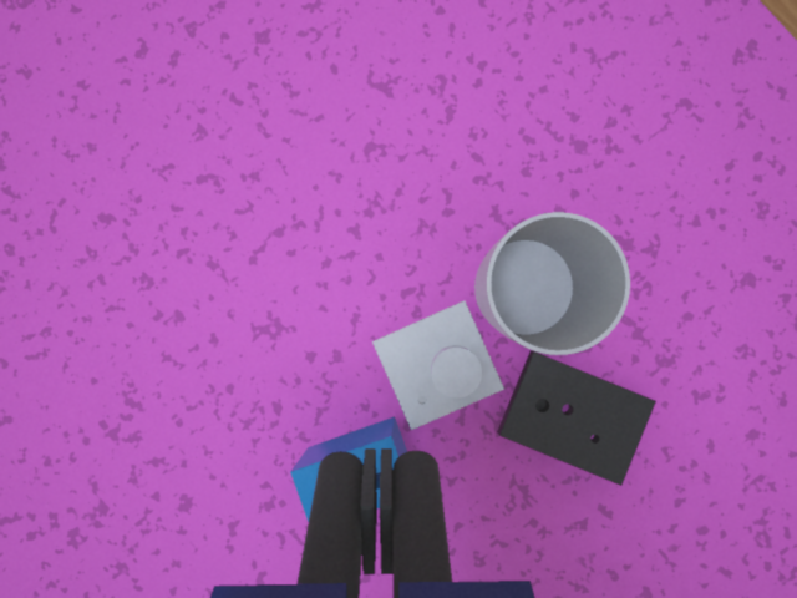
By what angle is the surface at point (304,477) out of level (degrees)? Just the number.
0
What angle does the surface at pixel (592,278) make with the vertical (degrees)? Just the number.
2
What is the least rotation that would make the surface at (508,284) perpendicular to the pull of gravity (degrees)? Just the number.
0
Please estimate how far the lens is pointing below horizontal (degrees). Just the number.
88
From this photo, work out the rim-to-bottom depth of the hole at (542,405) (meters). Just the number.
0.01
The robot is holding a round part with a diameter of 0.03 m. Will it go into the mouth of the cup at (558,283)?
yes
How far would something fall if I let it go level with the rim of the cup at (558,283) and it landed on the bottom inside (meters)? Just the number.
0.09
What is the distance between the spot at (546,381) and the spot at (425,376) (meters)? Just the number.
0.08
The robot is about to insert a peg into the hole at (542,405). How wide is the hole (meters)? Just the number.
0.01
